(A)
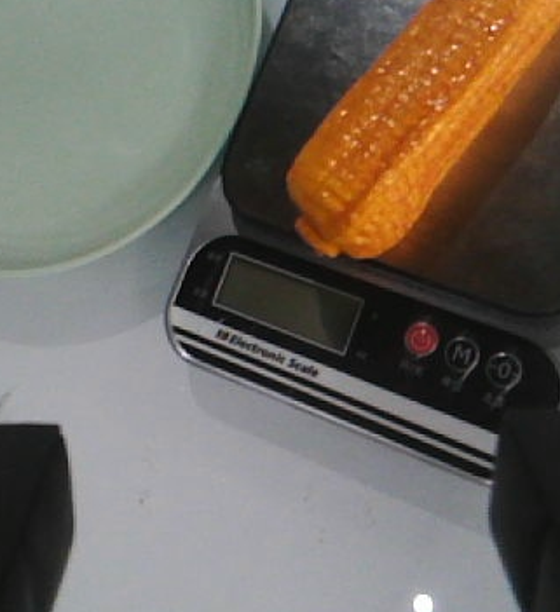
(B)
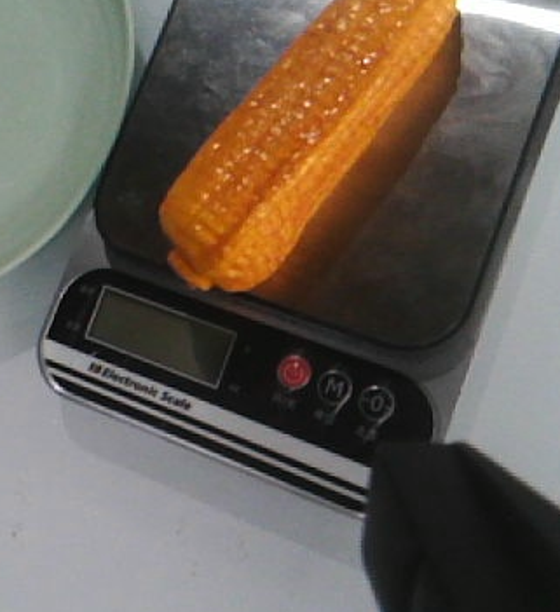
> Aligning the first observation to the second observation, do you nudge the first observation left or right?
left
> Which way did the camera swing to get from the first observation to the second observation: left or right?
right
